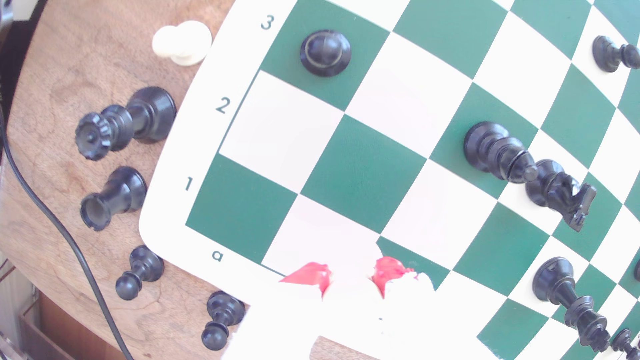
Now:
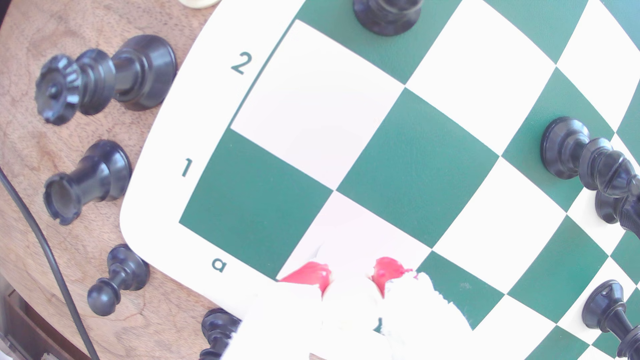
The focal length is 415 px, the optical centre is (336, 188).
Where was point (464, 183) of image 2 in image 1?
[400, 181]
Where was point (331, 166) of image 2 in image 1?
[293, 174]
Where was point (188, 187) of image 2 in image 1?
[190, 198]
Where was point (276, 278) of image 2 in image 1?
[262, 264]
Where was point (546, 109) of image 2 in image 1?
[467, 117]
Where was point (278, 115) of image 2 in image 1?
[253, 140]
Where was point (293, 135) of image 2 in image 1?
[265, 154]
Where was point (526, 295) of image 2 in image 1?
[471, 271]
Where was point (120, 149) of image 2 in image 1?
[137, 172]
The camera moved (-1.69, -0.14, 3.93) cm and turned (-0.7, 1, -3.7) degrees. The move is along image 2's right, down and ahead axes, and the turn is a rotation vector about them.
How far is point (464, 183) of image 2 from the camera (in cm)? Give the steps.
In image 1: (400, 181)
Lens distortion: too large to triangulate
Depth by eye ≈ 12.1 cm
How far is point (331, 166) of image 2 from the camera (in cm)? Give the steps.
In image 1: (293, 174)
Lens distortion: small
Without the rotation = (293, 174) rotated by (0.7, -1, 3.7) degrees = (287, 166)
Parallax in x = 287 - 331 = -44 px
Pixels from centre = 287 - 336 = -49 px
Depth = (focal length * move right - pixels from centre * move ahead) / parallax = (415 * (-1.69) - (-49) * 3.93) / (-44) = (-701.35 - (-192.57)) / (-44) = -508.78 / (-44) = 11.6 cm
